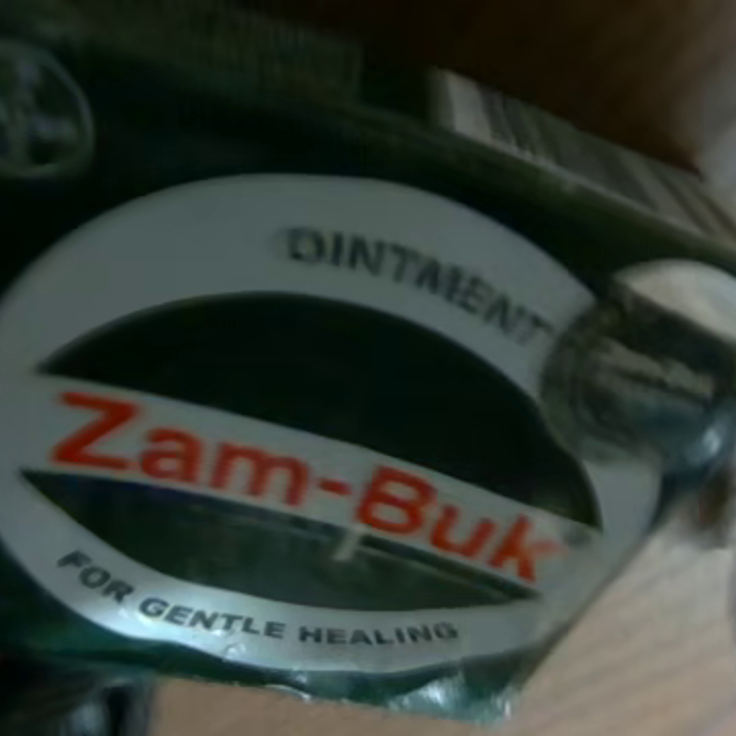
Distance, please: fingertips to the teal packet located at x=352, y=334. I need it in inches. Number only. 2.3
